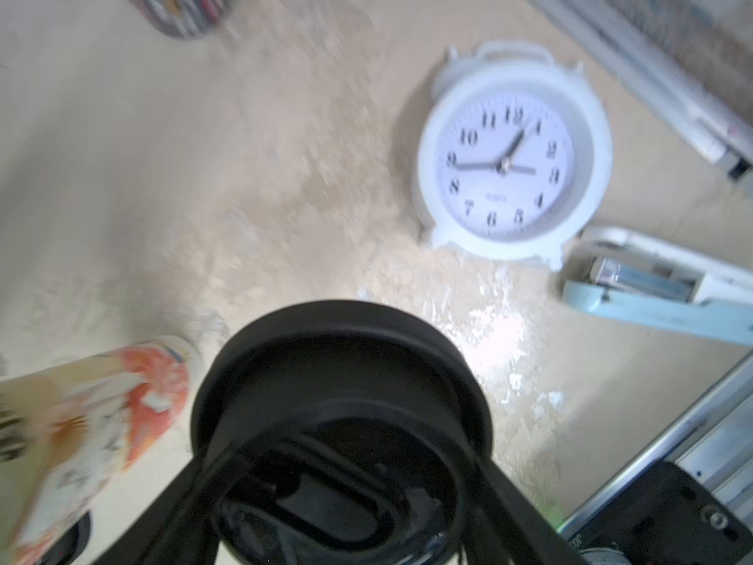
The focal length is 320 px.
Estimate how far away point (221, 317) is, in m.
0.25
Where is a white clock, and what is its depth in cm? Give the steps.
Location: (513, 171)
Endpoints: (493, 258), (539, 45)
Apparent size = √((539 − 493)² + (258 − 45)²) = 218 px
True size ≈ 13.7 cm
Depth = focal length × true size / apparent size = 320 × 13.7 / 218 = 20.1 cm
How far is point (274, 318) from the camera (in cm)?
8.3
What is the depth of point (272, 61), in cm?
23.3
